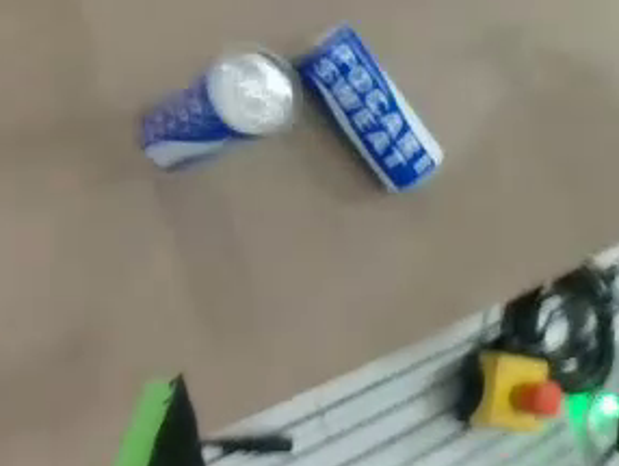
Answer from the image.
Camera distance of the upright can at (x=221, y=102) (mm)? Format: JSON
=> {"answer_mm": 419}
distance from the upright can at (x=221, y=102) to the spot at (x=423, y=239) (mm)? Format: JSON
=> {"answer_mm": 274}
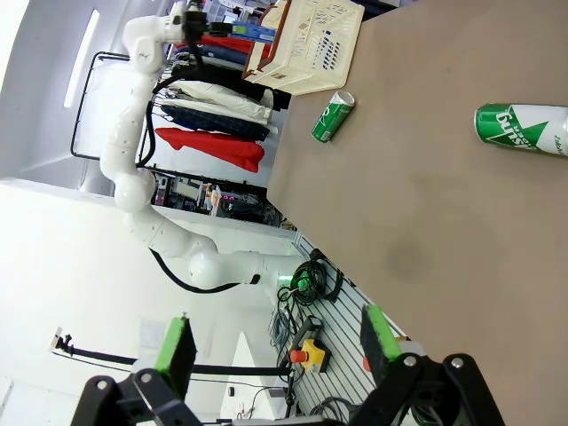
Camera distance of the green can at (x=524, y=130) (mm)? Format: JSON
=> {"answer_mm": 261}
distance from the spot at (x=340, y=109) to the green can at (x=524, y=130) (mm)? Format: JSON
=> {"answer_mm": 477}
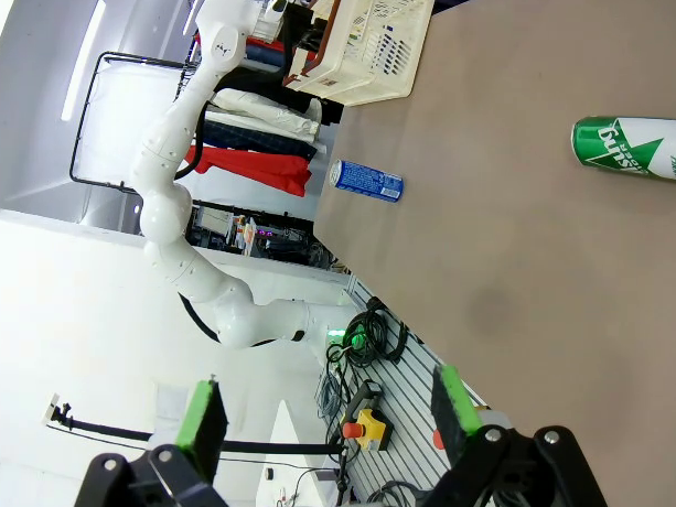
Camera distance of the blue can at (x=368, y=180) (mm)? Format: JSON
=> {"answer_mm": 708}
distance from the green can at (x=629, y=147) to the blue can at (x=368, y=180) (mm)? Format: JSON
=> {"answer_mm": 484}
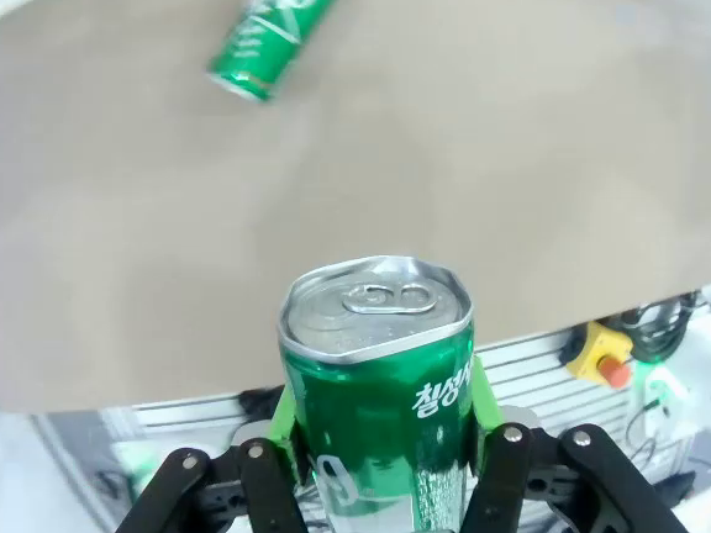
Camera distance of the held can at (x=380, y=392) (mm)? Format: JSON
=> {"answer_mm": 101}
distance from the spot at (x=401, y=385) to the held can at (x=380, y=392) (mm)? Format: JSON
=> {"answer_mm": 5}
